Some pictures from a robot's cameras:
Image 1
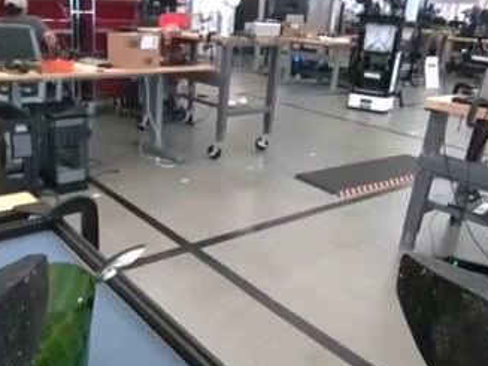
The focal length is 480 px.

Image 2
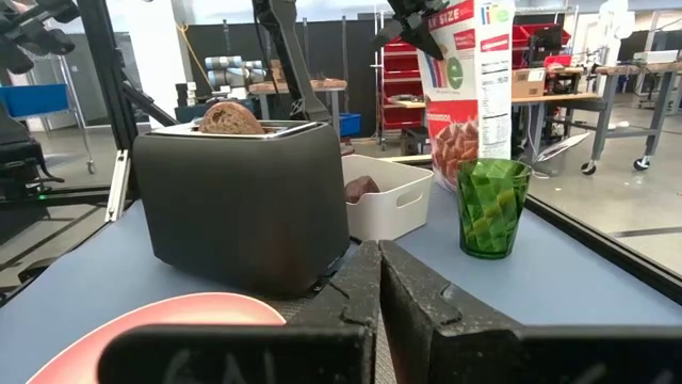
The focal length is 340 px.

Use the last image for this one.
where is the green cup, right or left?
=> right
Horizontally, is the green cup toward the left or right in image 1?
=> left
